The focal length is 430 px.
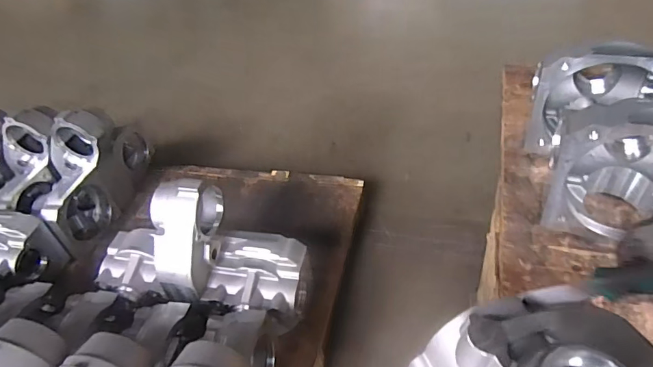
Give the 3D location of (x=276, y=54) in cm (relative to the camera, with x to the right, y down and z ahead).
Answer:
(-25.6, -65.6, 220.8)

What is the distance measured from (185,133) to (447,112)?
1.031 meters

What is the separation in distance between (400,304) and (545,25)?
1758 mm

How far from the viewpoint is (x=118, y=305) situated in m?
0.913

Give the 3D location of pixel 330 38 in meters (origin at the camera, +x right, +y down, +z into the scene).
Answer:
(0.020, -0.781, 2.344)

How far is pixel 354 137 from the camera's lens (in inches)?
64.15

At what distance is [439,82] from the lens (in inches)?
71.17

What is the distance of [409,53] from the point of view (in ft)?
6.679

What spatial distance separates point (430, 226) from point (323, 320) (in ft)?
1.491

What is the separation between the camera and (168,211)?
84.6 centimetres

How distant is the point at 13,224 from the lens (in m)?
1.040

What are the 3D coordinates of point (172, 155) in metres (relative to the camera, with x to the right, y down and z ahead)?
(-0.591, -0.106, 1.663)

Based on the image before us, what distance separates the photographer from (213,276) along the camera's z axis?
0.904 meters

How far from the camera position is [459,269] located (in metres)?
1.196

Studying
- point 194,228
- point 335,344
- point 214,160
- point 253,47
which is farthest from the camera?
point 253,47

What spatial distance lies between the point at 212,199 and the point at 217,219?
43 millimetres

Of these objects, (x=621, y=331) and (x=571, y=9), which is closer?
(x=621, y=331)

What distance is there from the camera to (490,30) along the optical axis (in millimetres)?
2181

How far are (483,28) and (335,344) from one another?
184.3 centimetres

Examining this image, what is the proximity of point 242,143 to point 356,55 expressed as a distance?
763 mm

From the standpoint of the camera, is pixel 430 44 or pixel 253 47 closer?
pixel 430 44

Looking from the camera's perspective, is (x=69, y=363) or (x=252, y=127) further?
(x=252, y=127)

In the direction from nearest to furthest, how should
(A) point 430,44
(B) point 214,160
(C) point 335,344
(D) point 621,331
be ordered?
(D) point 621,331
(C) point 335,344
(B) point 214,160
(A) point 430,44
